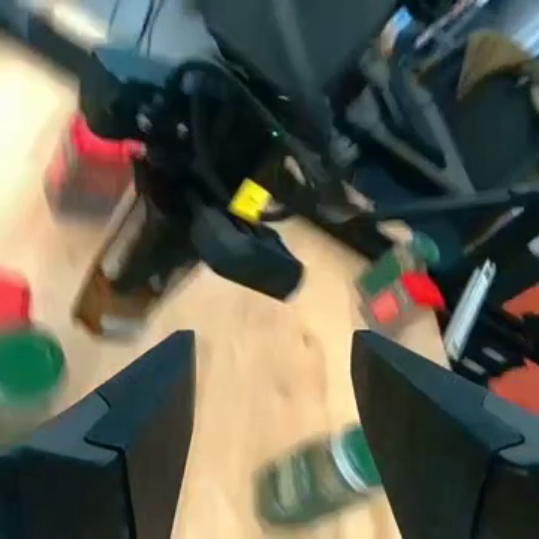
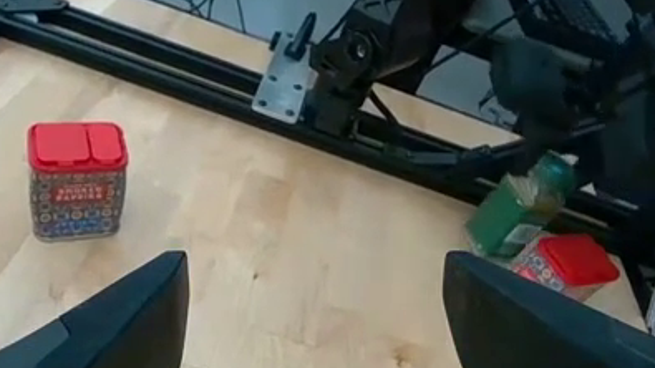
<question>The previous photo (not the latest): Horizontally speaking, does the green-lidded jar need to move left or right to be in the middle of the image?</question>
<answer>Right.</answer>
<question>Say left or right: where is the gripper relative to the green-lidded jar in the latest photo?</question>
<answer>Left.</answer>
